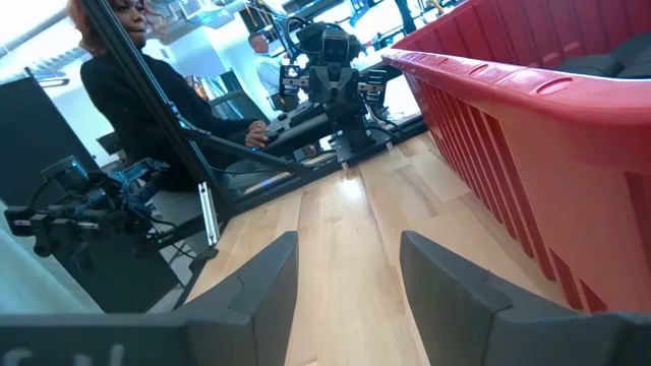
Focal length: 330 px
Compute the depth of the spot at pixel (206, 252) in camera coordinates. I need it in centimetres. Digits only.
64.3
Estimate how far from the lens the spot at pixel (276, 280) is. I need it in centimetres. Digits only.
7.1
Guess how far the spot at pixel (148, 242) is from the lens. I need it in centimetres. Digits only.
84.5
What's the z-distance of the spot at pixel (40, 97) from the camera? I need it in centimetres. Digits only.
199.8
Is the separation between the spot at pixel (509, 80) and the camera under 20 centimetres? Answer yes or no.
yes
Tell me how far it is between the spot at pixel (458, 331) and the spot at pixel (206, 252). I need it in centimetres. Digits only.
63.4
